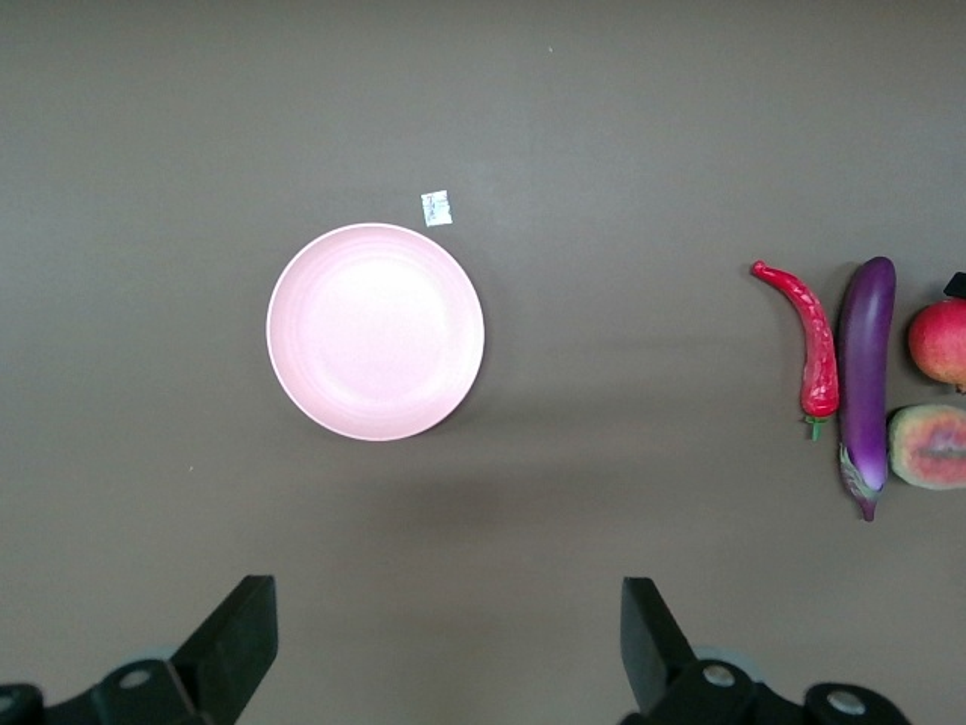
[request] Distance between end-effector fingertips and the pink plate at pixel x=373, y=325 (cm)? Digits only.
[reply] 40.6
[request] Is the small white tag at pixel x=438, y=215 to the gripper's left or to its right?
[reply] left
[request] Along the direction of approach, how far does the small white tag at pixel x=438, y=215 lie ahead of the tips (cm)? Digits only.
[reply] 39.1
